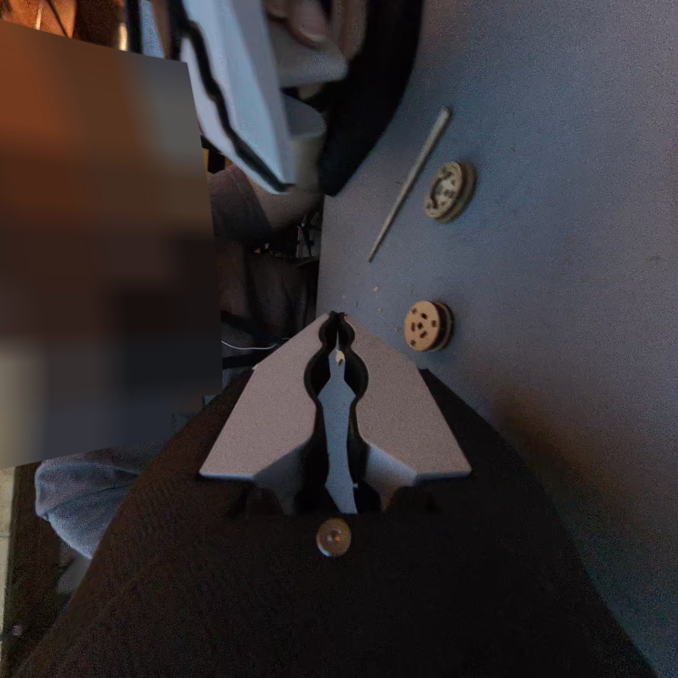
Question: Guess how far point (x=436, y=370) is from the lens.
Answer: 15.3 cm

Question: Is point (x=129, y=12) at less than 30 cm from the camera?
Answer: no

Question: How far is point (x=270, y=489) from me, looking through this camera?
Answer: 6.6 cm

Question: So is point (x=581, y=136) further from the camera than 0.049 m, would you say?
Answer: yes

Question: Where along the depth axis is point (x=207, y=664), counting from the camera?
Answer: 3.8 cm

